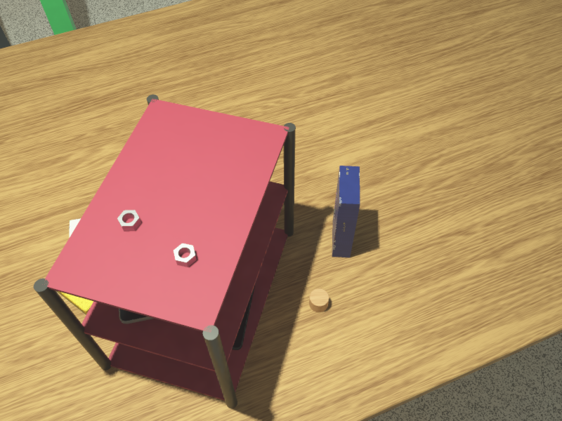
which one closer to camera, the nut at (182, 250) or the point at (292, 226)?
nut at (182, 250)
How far is the cylinder at (318, 300) to the box at (345, 210)? (in centimetres) Digits only.
17.5
Camera-to-cylinder at (318, 300) range? (in centimetres) Digits only.
98.9
How far is the nut at (182, 250) away from the point at (321, 395)? (in centimetres) Digits only.
38.2
distance camera the box at (345, 210)
(in centimetres) Digits only.
93.8
Find the depth of the point at (268, 269). (in centimetres) Digits only.
105.0
Farther one, the point at (157, 130) or the point at (278, 179)?
point at (278, 179)
